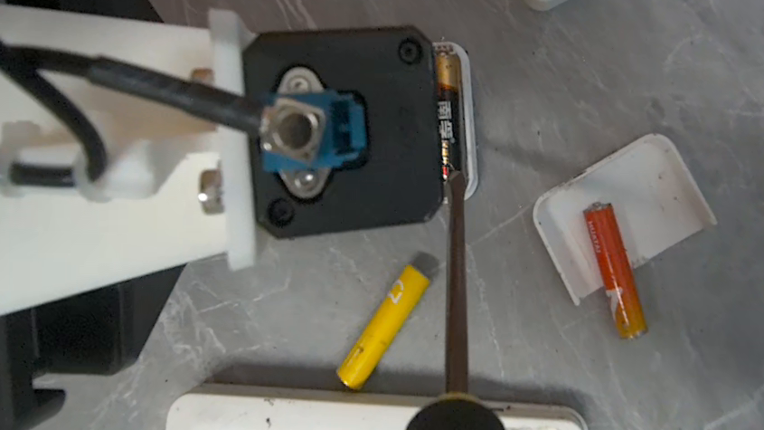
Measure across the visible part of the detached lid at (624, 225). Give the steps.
True size ≈ 3.7 cm
Opposite edges: (591, 167), (645, 262)
Apparent size = √((645 - 591)² + (262 - 167)²) = 109 px
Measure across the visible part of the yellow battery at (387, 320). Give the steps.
True size ≈ 4.4 cm
Opposite edges: (345, 385), (420, 271)
Apparent size = √((420 - 345)² + (385 - 271)²) = 136 px
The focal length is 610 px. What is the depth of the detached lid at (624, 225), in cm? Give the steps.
Distance from the camera = focal length · true size / apparent size = 610 · 3.7 / 109 = 20.7 cm
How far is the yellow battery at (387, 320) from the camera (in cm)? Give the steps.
Distance from the camera = focal length · true size / apparent size = 610 · 4.4 / 136 = 19.7 cm
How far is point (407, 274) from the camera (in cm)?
21.0
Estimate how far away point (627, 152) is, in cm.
21.9
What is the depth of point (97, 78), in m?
0.079
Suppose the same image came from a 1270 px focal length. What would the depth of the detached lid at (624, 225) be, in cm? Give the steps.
Distance from the camera = focal length · true size / apparent size = 1270 · 3.7 / 109 = 43.1 cm
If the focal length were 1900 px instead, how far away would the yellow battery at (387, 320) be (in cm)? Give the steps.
Distance from the camera = focal length · true size / apparent size = 1900 · 4.4 / 136 = 61.5 cm
